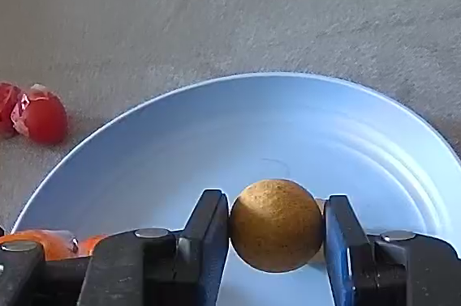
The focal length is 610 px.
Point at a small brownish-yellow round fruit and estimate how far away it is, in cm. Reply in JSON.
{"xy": [275, 222], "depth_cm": 13.3}
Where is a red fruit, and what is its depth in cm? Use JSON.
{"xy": [36, 116], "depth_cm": 31.8}
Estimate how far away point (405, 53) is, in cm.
32.9
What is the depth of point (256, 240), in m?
0.134
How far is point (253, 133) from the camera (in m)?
0.293
